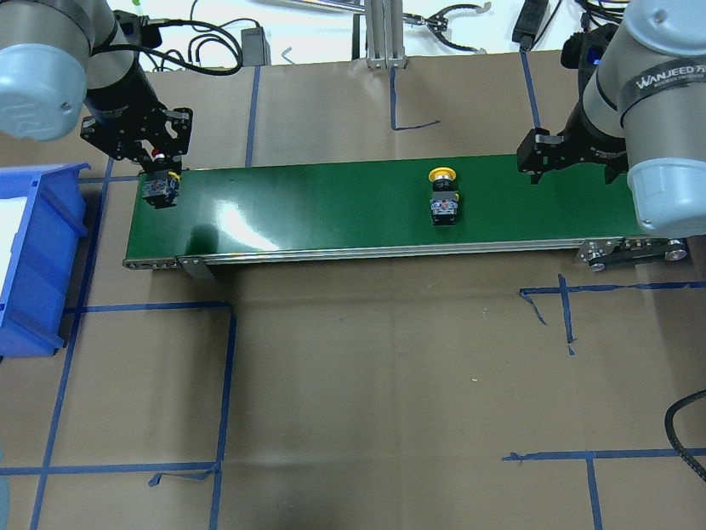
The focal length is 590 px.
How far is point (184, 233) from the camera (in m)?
0.868
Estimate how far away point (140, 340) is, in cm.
87.7
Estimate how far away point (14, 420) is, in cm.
83.7
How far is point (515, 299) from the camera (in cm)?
87.4
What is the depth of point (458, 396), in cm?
81.8
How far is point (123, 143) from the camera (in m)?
0.736
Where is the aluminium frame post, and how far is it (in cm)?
(384, 18), 97.1 cm
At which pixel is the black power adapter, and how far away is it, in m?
(531, 15), 1.207 m
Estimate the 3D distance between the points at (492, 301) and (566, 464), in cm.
24.7
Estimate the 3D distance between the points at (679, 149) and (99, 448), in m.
0.778
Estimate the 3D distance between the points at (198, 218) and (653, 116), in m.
0.643
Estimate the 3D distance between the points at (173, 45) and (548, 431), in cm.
106.1
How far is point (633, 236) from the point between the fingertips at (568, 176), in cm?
16.1
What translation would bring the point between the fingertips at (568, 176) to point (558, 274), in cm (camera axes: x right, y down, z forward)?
2.8, 11.5, 13.8
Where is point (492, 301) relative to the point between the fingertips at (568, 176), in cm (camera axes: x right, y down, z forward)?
-7.3, 15.6, 12.6
